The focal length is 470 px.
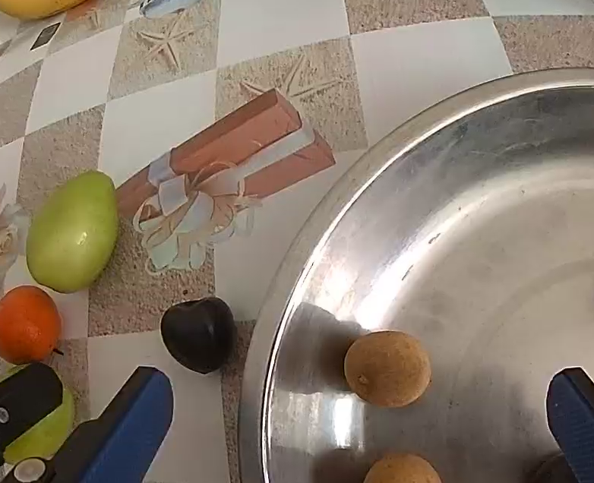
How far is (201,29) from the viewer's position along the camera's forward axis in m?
0.23

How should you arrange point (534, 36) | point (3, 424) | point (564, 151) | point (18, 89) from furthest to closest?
point (18, 89)
point (534, 36)
point (564, 151)
point (3, 424)

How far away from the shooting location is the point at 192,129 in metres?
0.20

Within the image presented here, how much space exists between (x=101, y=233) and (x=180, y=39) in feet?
0.38

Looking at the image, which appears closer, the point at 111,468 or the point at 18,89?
the point at 111,468

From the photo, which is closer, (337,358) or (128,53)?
(337,358)

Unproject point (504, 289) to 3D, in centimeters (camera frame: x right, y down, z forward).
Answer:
(6.9, 1.6, 14.5)

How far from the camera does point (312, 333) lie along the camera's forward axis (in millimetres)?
138

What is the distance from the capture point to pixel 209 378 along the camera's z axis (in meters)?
0.17

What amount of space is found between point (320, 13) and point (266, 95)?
5.2 centimetres

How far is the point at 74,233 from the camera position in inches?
6.62

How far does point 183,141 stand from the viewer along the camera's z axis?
20.3 centimetres

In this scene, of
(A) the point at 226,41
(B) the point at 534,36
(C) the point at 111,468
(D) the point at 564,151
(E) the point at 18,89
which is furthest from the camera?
(E) the point at 18,89

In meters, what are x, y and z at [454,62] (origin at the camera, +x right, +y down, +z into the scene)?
(0.065, -0.076, 0.177)

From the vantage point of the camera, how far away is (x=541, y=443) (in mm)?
126

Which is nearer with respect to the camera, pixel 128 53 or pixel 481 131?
pixel 481 131

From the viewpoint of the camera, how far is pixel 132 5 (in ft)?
0.83

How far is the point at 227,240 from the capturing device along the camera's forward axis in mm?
181

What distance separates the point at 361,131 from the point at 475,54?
0.06m

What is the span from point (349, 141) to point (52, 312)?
145 millimetres

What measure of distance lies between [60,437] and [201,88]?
0.17m

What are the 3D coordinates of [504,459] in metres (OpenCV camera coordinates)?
(0.065, 0.071, 0.128)
